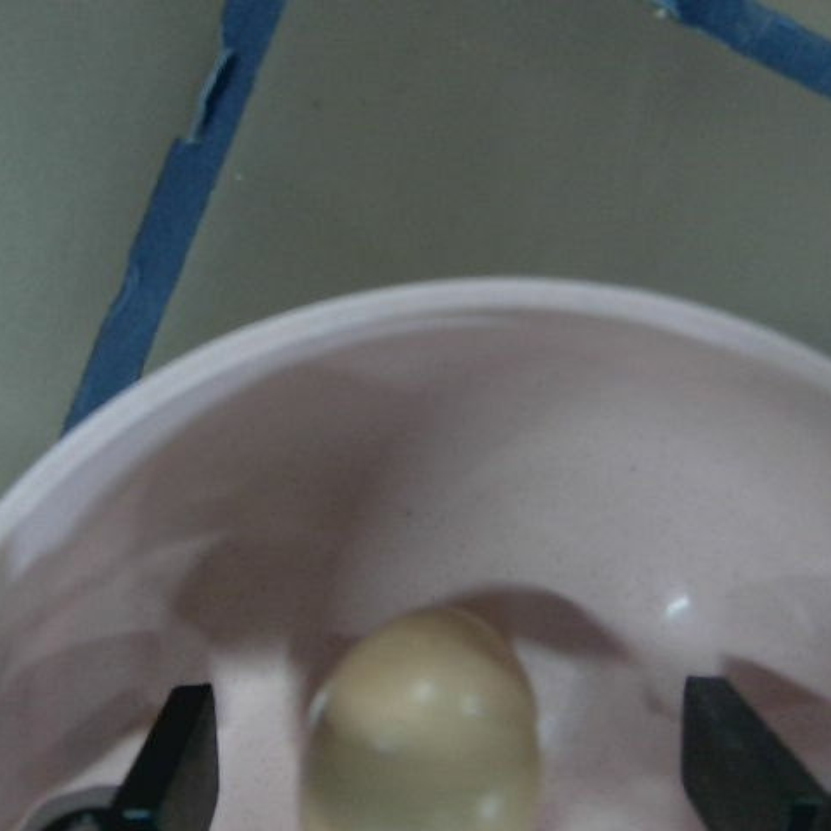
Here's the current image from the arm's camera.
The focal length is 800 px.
distance gripper fingertips→the egg? Use centimetres.

Around 1.8 centimetres, I'd say.

